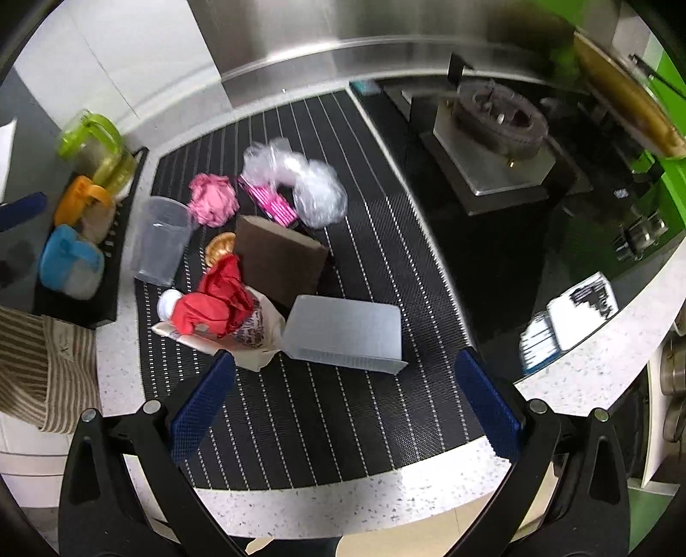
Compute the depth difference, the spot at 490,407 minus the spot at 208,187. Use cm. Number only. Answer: -13.9
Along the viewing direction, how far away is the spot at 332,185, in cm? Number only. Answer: 19.8
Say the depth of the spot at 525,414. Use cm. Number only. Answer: 6.0
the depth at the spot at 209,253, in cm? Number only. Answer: 21.5
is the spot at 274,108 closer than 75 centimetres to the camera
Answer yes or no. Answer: yes
